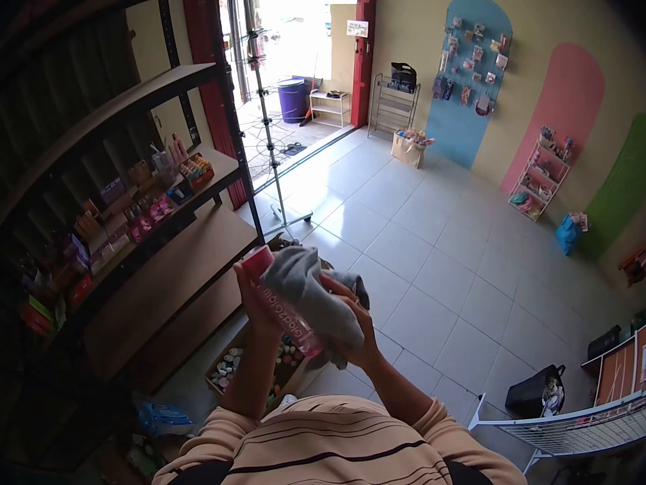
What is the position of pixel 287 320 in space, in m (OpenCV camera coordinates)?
(-0.045, 0.098, 0.302)

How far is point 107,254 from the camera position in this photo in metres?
0.598

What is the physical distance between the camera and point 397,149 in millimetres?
2261

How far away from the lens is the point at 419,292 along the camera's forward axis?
1467 mm

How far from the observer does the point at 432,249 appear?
1.693 m

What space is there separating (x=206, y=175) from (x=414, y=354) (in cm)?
136.8

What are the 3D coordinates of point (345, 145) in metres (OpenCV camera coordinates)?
(0.241, -1.017, 2.452)

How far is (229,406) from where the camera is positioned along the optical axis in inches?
12.24

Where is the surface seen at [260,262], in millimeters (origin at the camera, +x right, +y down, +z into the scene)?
(-79, 24, 304)

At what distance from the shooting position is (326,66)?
7.844 feet

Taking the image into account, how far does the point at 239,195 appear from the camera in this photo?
179.0 cm

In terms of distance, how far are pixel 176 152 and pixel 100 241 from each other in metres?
0.479

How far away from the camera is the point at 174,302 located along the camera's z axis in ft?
3.055

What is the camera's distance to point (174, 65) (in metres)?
0.685

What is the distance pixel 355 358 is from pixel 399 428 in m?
0.114
